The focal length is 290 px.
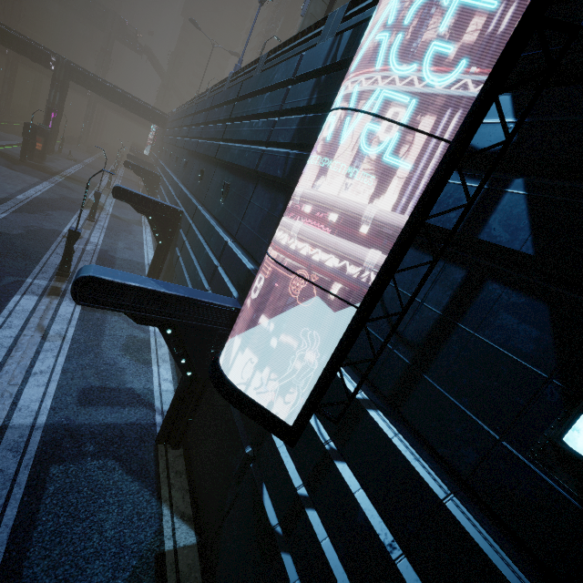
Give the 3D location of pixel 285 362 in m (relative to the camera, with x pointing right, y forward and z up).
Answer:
(-0.12, 5.93, -1.44)

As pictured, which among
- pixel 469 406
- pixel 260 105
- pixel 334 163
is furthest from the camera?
pixel 260 105

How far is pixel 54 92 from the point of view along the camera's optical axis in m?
37.7

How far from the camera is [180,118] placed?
31.0 m

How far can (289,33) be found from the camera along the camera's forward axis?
171ft

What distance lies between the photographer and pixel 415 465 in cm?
324

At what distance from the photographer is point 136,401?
9680 millimetres

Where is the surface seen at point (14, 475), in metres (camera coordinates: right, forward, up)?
(-6.14, 6.45, -4.08)

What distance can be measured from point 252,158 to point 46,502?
34.3 ft

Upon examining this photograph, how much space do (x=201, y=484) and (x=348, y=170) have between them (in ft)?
27.5

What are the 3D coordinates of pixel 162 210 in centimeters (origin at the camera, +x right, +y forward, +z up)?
(-741, 1677, 464)

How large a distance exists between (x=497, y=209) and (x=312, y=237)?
3558mm

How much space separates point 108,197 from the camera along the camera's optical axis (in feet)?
110

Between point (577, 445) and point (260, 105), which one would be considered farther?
point (260, 105)

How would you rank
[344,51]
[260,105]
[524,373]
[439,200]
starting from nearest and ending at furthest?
[524,373]
[439,200]
[344,51]
[260,105]

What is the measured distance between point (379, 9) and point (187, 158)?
61.1 ft

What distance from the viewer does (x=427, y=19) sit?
4695 millimetres

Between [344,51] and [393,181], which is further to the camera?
[344,51]

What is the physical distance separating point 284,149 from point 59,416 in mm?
9667

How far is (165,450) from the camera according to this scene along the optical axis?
8.56 meters

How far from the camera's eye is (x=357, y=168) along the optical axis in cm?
523

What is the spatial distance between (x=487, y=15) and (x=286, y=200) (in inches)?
188
